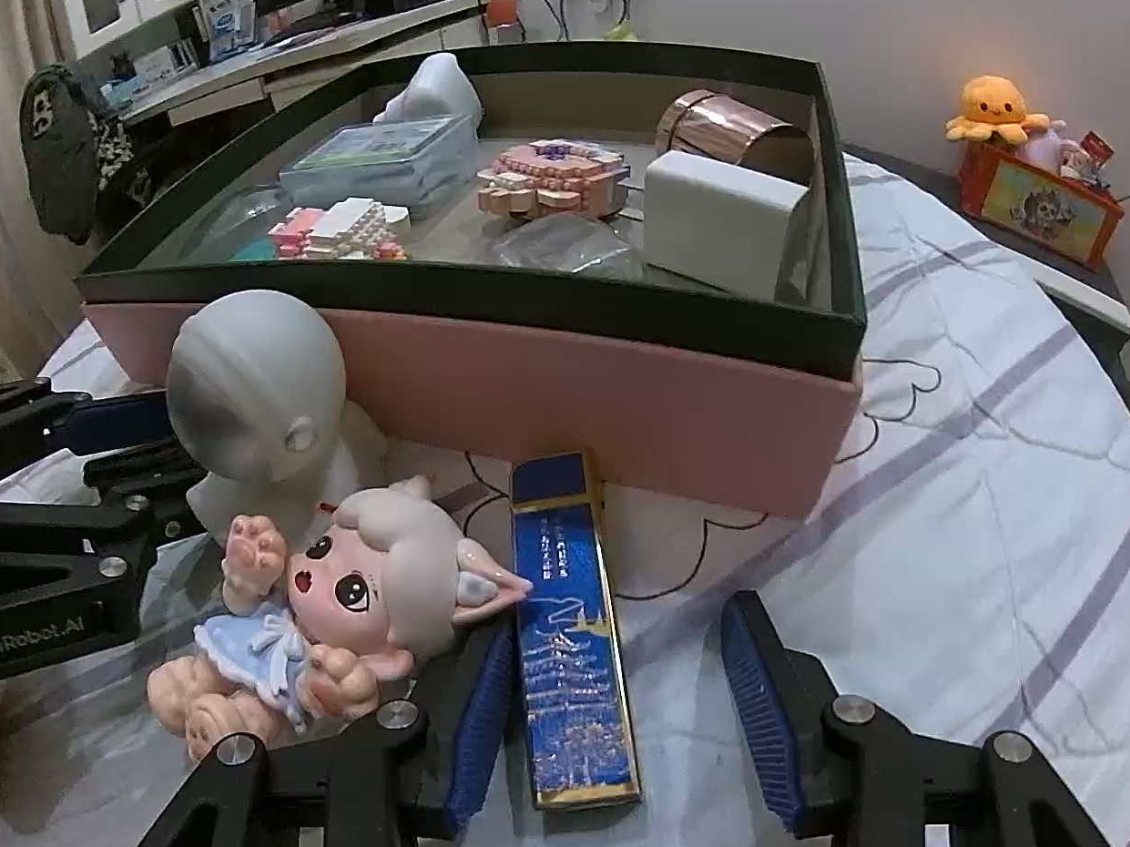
Judging by the image, how wide do you think the blue bar at (572,637) is (centimetres)? -> Roughly 2.0 centimetres.
How far does the camera sit from the blue bar at (572,637) (centimetres)? -> Roughly 10.4 centimetres.
